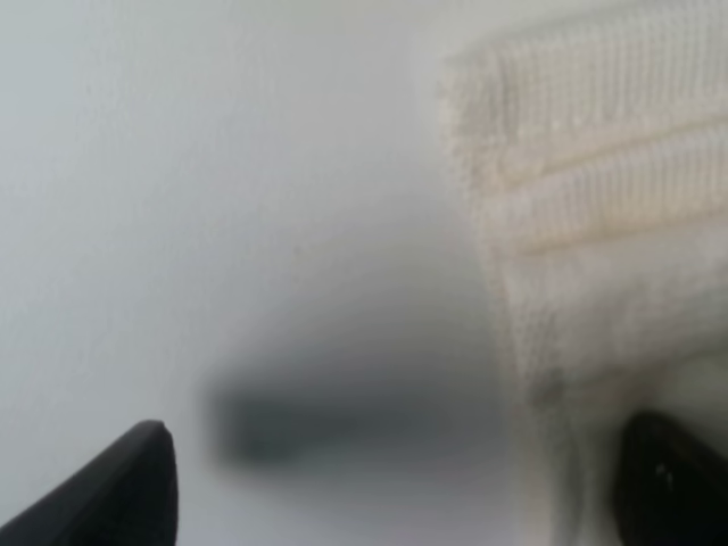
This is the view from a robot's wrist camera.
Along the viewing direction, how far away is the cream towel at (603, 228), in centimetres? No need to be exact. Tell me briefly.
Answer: Seen from the camera, the cream towel at (603, 228) lies at a depth of 11cm.
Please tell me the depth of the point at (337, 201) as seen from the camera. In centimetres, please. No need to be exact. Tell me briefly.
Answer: The camera is separated from the point at (337, 201) by 11cm.
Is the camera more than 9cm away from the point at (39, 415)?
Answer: yes
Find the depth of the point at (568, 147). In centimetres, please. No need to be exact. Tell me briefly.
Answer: The depth of the point at (568, 147) is 11cm.
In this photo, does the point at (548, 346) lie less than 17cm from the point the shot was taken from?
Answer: yes
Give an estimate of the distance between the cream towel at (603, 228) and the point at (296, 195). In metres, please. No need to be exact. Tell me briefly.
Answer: Measured in 3D, the distance from the cream towel at (603, 228) to the point at (296, 195) is 0.05m.
